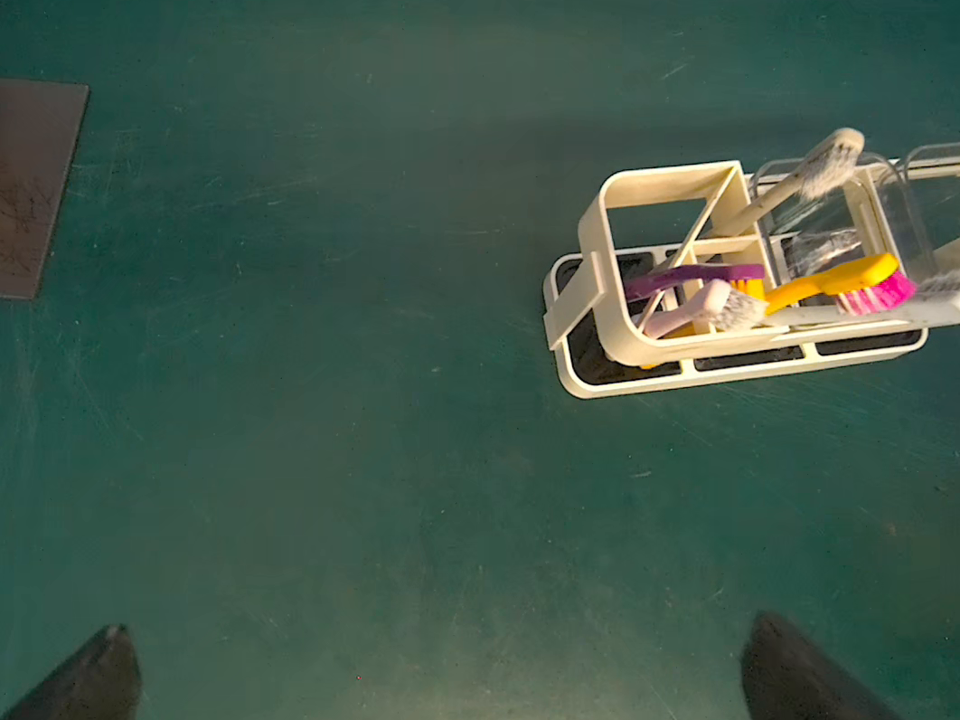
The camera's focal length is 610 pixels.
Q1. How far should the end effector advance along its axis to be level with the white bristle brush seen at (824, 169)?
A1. ~21.7 centimetres

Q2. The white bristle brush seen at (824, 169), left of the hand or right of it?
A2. right

